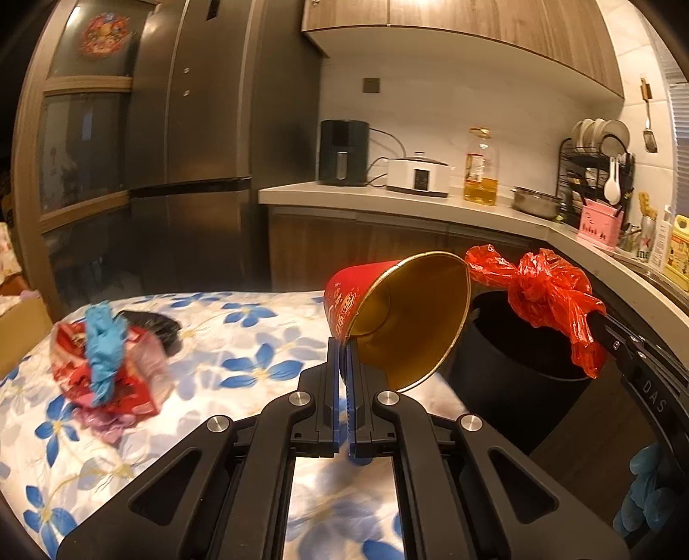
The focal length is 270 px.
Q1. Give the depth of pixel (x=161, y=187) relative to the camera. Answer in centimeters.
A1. 82.9 cm.

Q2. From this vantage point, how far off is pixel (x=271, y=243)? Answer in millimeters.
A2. 949 mm.

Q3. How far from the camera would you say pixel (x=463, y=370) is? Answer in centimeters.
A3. 30.6 cm.

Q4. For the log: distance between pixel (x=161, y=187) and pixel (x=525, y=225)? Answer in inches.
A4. 51.5 in.

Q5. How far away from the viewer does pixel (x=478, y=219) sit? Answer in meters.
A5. 0.715 m.

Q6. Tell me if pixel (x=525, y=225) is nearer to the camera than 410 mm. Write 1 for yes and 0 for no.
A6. 0

